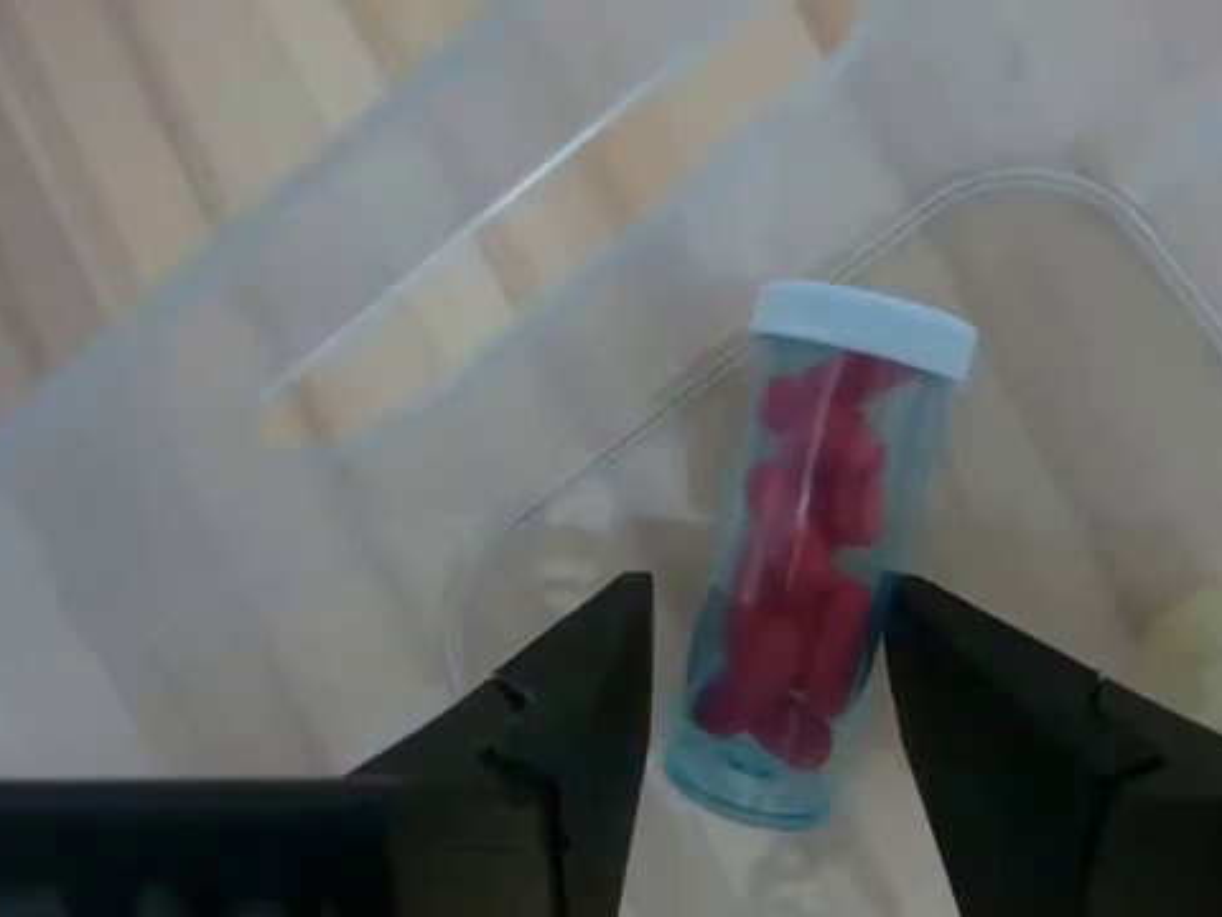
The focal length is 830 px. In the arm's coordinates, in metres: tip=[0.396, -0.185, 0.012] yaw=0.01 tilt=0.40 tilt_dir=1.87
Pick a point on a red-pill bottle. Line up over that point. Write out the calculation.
Red-pill bottle: pixel (813, 551)
Where the gripper would land: (781, 604)
Error right in the image ≈ 0.004 m
Error up in the image ≈ 0.007 m
Image right, in the arm's axes = (cos(yaw), sin(yaw)) = (cos(0.01), sin(0.01)) = (1.000, 0.010)
Image up, in the arm's axes = (-sin(yaw), cos(yaw)) = (-0.010, 1.000)
Move = error right · image right + error up · image up = 0.004 · (1.000, 0.010) + 0.007 · (-0.010, 1.000) = (0.004, 0.007) m
New position = tip + move = (0.396, -0.185) + (0.004, 0.007) = (0.400, -0.178) m
Length of the move = √(0.004² + 0.007²) = 0.008 m
Lined up before moving (within 0.02 m)? 0.008 < 0.02, so yes
